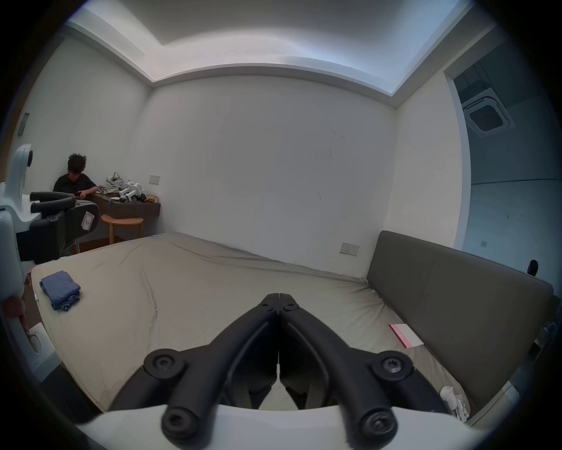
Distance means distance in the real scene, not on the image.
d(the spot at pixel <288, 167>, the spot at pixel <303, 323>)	1.45 m
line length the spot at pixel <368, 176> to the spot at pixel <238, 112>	1.42 m
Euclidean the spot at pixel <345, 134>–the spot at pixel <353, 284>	1.35 m
